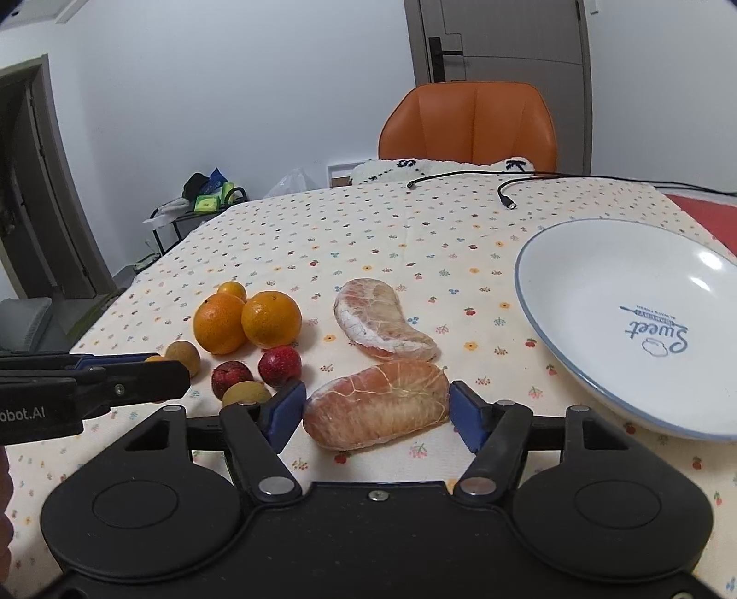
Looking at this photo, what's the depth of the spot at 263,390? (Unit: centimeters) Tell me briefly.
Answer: From where the picture was taken, the spot at 263,390 is about 16.4 centimeters away.
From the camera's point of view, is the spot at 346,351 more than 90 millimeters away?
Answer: Yes
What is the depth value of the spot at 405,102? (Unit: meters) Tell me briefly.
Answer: The spot at 405,102 sits 0.830 meters from the camera.
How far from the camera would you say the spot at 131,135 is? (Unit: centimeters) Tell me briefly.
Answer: The distance from the camera to the spot at 131,135 is 158.8 centimeters.
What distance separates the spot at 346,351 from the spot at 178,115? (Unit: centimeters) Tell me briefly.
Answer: From the spot at 346,351 to the spot at 178,115 it is 207.2 centimeters.
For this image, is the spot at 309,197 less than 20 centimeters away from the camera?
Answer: No
